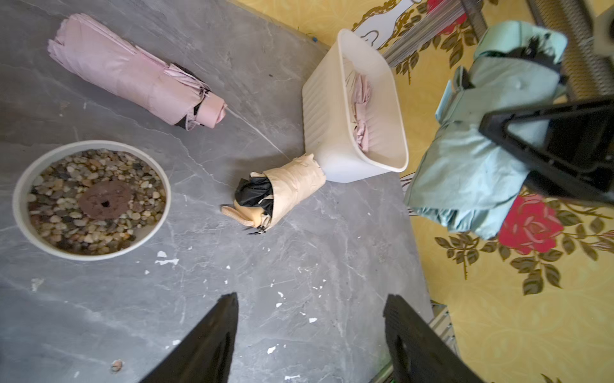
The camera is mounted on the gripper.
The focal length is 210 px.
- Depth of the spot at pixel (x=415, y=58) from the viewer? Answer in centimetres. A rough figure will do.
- Close to 65 centimeters.
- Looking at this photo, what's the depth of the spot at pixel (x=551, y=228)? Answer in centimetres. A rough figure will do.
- Looks like 46 centimeters.
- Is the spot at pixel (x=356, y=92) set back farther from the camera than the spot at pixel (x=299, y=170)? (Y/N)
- Y
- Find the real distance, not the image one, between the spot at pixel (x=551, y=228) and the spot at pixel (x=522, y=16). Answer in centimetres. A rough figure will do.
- They're about 44 centimeters apart.
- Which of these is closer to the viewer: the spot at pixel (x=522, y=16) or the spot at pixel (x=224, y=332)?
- the spot at pixel (x=224, y=332)
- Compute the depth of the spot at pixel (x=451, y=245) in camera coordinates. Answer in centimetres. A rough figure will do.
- Its depth is about 61 centimeters.
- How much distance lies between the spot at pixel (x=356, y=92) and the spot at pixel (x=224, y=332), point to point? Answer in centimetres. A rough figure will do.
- approx 44 centimeters
